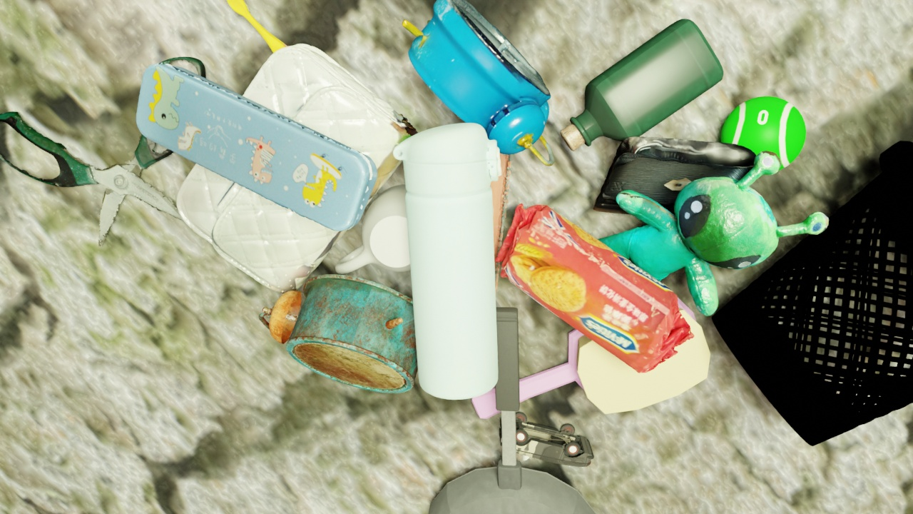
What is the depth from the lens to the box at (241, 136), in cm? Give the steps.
Opposite edges: (139, 87), (369, 200)
True size parallel to the image plane ≈ 19.7 cm
Size in the image = √((369 - 139)² + (200 - 87)²) = 256 px
Focal length ≈ 650 px
Depth = focal length · true size / size in the image = 650 · 19.7 / 256 = 50.0 cm
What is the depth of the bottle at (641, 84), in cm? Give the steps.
Opposite edges: (564, 141), (708, 43)
True size parallel to the image plane ≈ 14.7 cm
Size in the image = √((708 - 564)² + (141 - 43)²) = 174 px
Depth = focal length · true size / size in the image = 650 · 14.7 / 174 = 54.9 cm
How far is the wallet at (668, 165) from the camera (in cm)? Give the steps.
Opposite edges: (607, 172), (747, 172)
True size parallel to the image plane ≈ 12.0 cm
Size in the image = 747 - 607 = 140 px
Depth = focal length · true size / size in the image = 650 · 12.0 / 140 = 55.7 cm
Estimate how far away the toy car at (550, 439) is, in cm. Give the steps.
Opposite edges: (515, 433), (592, 451)
True size parallel to the image plane ≈ 7.8 cm
Size in the image = √((592 - 515)² + (451 - 433)²) = 79 px
Depth = focal length · true size / size in the image = 650 · 7.8 / 79 = 64.2 cm
